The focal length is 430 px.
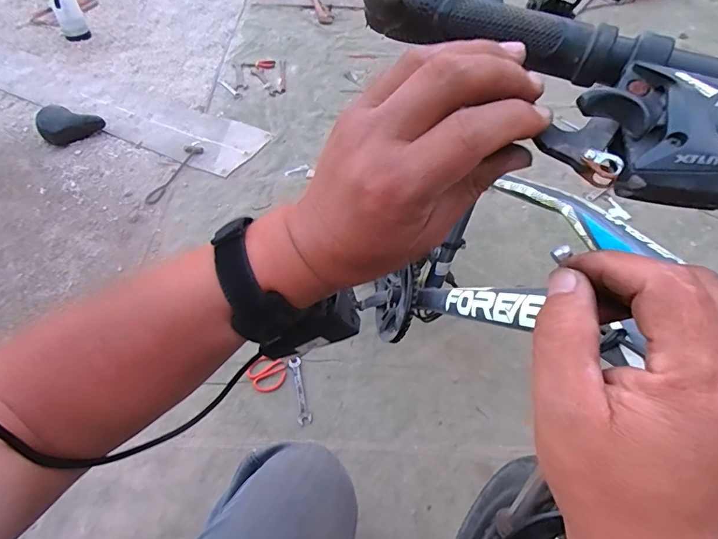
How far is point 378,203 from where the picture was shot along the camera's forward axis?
0.199 metres

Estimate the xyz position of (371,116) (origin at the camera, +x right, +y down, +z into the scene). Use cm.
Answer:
(0.5, -7.1, 20.2)

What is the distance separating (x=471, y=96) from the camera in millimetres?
191

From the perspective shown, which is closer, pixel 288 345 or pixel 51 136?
pixel 288 345

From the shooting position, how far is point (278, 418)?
3.108 ft

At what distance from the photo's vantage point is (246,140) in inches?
61.87

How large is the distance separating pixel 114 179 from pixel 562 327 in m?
1.684

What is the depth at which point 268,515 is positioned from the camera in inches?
16.79

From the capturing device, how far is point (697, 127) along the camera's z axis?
18.9cm

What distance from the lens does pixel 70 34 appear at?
6.779 feet

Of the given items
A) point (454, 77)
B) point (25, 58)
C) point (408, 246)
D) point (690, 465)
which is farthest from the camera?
point (25, 58)

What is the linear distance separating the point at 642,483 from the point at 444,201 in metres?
0.138

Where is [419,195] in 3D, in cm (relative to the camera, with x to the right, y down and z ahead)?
(2.6, -3.3, 19.6)

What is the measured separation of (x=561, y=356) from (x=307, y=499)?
1.151ft

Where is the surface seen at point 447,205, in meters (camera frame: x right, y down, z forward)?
(0.044, -0.032, 0.222)

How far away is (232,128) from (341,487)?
1.484 m

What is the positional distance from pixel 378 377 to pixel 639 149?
2.914 ft

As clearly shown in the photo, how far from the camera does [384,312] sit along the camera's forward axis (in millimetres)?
877

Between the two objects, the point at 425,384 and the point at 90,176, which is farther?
the point at 90,176

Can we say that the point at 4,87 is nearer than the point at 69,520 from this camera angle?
No

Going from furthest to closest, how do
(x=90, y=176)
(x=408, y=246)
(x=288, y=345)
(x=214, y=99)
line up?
(x=214, y=99) → (x=90, y=176) → (x=288, y=345) → (x=408, y=246)

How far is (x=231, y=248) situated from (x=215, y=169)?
1361 millimetres

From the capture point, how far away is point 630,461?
164mm
